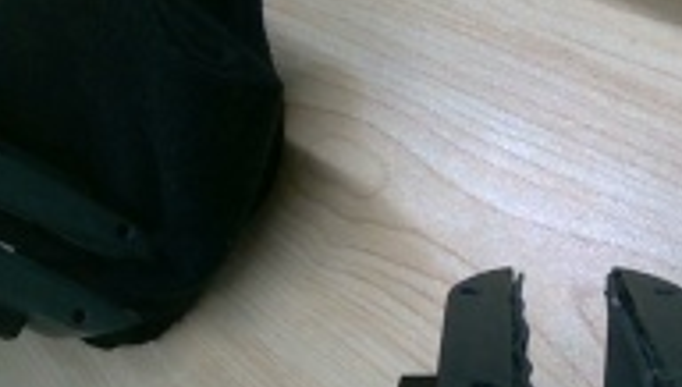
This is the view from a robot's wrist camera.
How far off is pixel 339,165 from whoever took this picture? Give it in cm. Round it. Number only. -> 19
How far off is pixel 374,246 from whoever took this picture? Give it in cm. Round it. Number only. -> 17
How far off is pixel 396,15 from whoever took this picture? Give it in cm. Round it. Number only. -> 20
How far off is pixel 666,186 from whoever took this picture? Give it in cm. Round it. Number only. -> 14
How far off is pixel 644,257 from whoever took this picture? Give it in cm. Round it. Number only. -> 14
